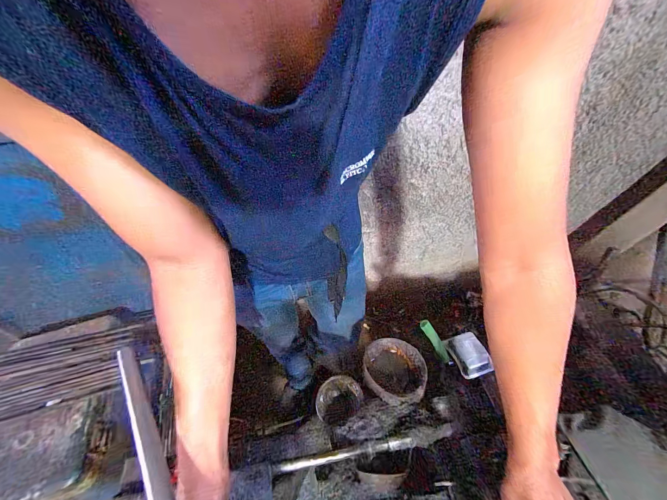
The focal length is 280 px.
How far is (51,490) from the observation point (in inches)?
25.41

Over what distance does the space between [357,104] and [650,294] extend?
164.1 centimetres

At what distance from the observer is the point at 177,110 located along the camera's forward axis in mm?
228

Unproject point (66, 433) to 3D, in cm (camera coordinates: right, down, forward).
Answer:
(-68.3, 47.0, 72.5)

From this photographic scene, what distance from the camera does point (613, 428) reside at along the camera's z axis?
36.6cm

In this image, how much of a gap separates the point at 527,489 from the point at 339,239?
37.5 centimetres

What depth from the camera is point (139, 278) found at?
1.04 m

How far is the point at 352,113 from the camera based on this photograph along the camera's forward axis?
257 millimetres

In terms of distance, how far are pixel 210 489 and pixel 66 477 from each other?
69.0 cm

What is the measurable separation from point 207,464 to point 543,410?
1.156 ft

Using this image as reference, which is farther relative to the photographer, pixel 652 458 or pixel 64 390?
pixel 64 390

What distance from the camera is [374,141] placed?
26.7 centimetres

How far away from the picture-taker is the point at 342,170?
286 mm

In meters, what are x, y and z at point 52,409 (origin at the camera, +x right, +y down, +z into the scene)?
(-0.761, 0.431, 0.766)

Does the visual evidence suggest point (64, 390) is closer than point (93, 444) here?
No

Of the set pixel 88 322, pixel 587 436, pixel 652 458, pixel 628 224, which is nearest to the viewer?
pixel 652 458

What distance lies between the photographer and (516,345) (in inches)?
12.00

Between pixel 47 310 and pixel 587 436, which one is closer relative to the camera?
pixel 587 436

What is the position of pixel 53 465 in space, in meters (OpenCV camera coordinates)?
(-0.670, 0.515, 0.677)

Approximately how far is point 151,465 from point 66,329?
0.99 m

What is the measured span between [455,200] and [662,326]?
1.02 meters

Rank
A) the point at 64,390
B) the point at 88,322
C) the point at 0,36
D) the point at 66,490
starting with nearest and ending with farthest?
the point at 0,36 < the point at 66,490 < the point at 64,390 < the point at 88,322

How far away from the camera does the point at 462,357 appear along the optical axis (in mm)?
559
